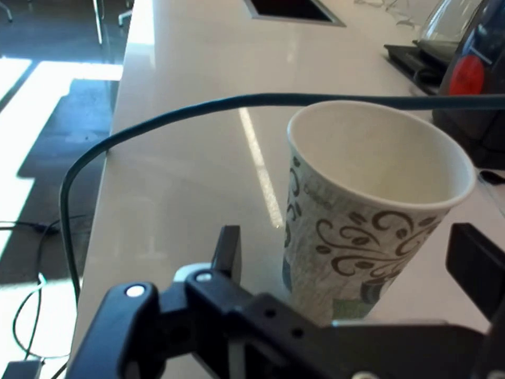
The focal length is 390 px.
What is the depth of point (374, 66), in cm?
60.0
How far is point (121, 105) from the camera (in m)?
0.403
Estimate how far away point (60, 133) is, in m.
1.845
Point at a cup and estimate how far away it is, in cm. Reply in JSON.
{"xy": [382, 171], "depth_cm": 21.0}
